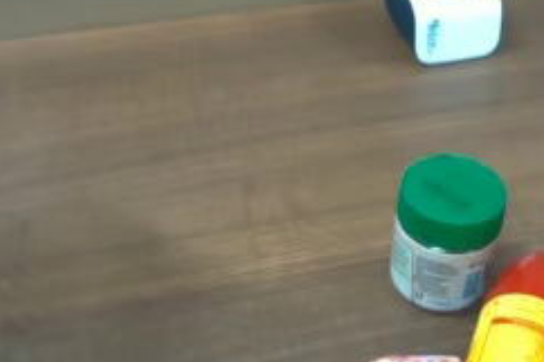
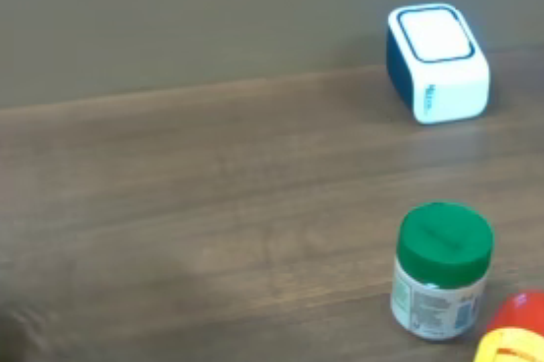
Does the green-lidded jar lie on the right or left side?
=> right
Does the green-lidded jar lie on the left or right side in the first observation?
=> right
